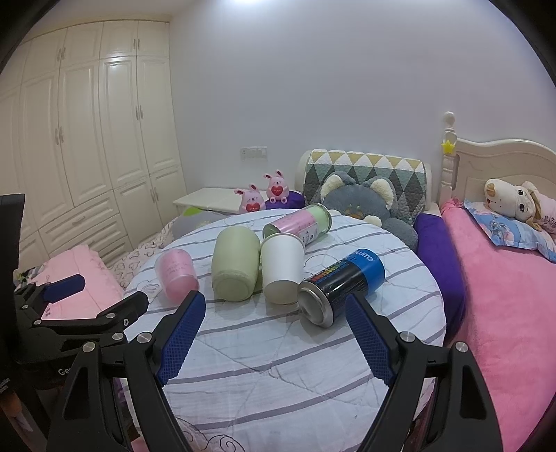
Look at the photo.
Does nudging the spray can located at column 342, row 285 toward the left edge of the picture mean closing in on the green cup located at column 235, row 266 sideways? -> yes
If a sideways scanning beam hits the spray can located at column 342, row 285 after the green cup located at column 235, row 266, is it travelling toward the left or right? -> right
